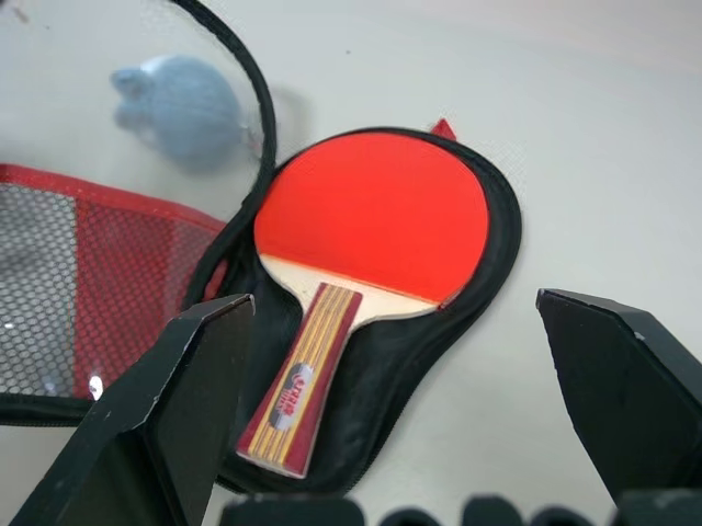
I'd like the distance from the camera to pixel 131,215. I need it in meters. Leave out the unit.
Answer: 0.231
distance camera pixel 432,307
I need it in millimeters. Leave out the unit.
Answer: 228
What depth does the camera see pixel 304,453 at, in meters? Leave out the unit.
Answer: 0.182
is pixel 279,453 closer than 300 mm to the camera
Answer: yes
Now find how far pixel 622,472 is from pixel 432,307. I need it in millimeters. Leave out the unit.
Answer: 157
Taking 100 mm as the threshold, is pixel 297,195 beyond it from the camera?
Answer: yes
